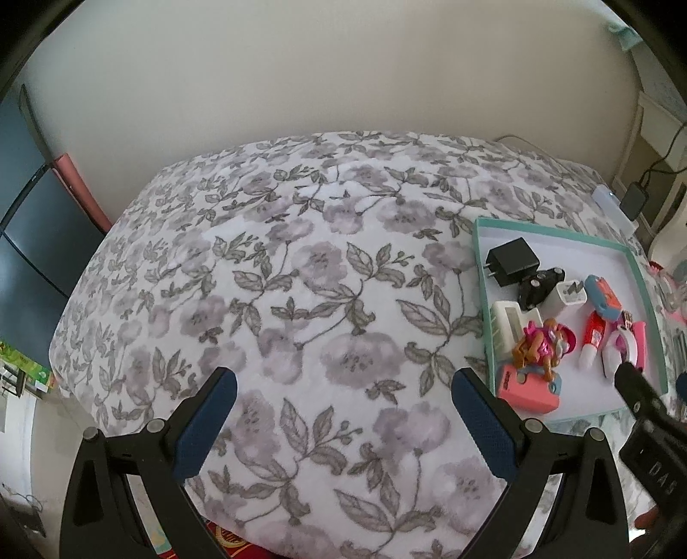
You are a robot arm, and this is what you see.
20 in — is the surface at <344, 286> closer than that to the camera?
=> yes
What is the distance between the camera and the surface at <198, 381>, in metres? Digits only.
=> 0.257
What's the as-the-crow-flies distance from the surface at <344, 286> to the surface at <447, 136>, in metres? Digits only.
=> 0.419
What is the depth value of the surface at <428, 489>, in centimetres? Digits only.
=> 17.1
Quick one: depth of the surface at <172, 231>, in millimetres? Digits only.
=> 426
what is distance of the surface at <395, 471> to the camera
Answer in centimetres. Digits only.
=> 18.5
